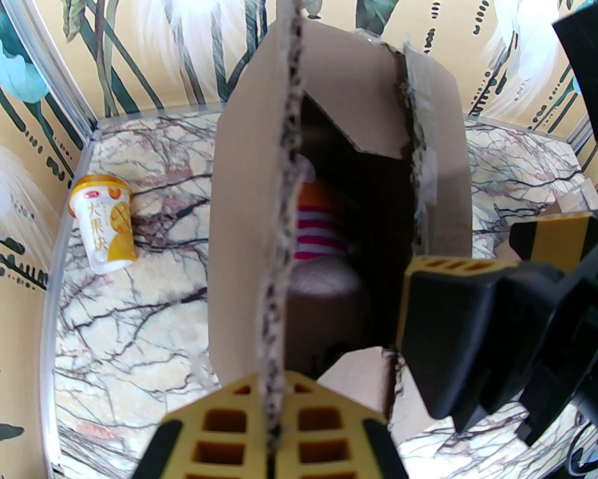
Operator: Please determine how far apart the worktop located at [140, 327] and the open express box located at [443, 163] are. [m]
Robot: 0.37
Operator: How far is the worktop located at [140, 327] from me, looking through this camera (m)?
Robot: 0.35
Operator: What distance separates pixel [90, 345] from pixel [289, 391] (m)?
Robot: 0.38
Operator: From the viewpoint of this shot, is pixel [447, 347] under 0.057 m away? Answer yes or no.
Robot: No
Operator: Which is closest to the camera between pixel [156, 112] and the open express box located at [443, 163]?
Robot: open express box located at [443, 163]
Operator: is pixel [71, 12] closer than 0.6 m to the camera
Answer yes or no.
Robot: Yes
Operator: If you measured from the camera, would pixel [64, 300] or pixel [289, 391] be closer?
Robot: pixel [289, 391]
